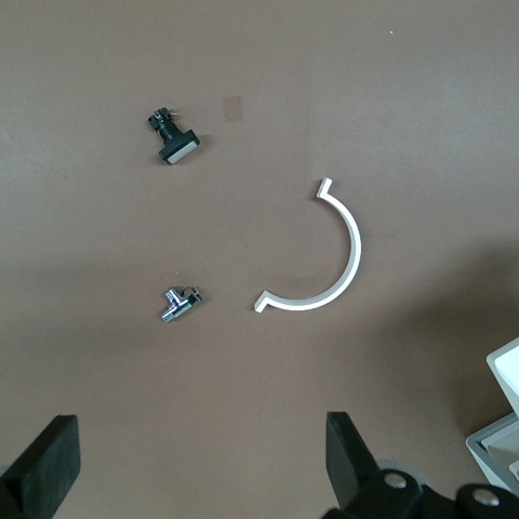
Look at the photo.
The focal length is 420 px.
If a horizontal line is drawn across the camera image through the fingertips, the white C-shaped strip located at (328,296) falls above it.
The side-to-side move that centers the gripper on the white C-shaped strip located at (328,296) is 13.7 centimetres to the right.
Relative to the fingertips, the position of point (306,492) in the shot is lower.
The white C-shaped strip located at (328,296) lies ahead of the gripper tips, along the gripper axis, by 38.8 centimetres.
